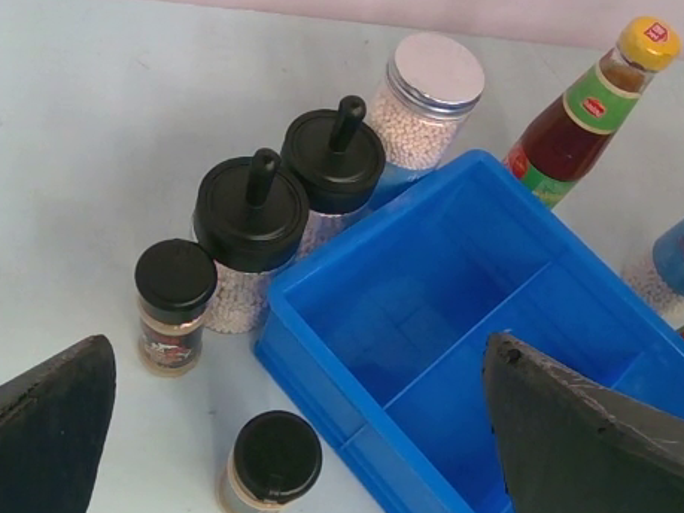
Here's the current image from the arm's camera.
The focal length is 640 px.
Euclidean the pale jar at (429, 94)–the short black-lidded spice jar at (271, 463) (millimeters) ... 217
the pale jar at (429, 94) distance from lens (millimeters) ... 367
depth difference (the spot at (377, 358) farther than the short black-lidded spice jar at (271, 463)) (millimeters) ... 153
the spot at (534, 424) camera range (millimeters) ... 117
